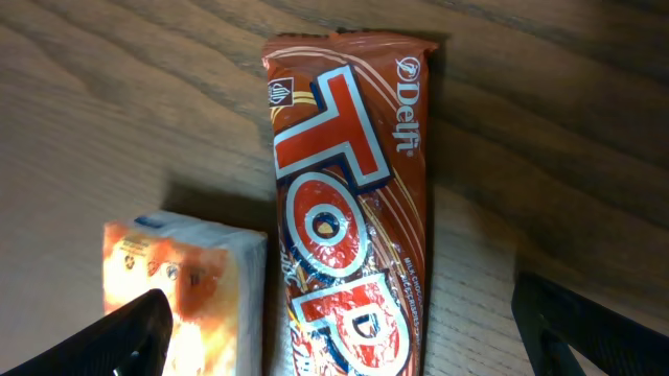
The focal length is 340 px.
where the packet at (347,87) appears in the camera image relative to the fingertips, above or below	Above.
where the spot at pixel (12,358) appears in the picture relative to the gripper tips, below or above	Below.
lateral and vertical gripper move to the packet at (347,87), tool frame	Right: 0.4 cm, then up: 5.7 cm.
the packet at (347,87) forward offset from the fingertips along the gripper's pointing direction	2.4 cm.
